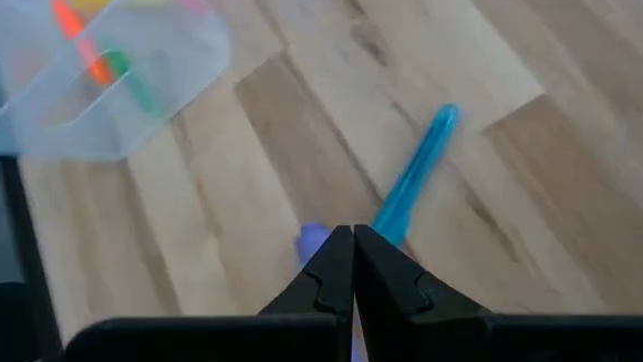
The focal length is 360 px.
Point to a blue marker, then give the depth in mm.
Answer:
(414, 168), 171 mm

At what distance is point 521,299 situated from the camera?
0.16 meters

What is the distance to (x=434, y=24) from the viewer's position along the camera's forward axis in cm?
18.3

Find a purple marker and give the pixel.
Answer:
(313, 240)

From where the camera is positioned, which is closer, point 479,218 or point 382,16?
point 479,218

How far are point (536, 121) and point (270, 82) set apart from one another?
0.460 feet

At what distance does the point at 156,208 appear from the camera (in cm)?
22.5

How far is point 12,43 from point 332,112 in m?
0.30

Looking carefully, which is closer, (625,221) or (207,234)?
(625,221)

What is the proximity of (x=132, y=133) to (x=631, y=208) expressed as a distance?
264mm

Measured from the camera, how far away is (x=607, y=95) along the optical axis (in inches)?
6.02

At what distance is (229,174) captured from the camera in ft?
0.69

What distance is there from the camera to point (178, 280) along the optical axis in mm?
212

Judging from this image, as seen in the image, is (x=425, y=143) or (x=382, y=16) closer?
(x=425, y=143)

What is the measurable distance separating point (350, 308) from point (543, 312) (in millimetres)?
132

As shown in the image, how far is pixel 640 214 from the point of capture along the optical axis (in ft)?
0.48

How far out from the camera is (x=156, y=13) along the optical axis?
0.813 feet

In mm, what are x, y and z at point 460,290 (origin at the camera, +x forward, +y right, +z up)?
(165, 64, -50)

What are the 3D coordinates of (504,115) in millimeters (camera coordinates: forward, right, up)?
(167, 85, 31)
